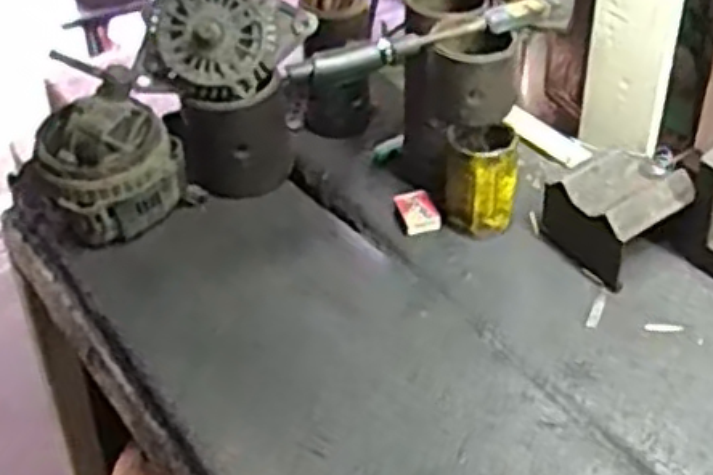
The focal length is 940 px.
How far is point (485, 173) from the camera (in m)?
0.98
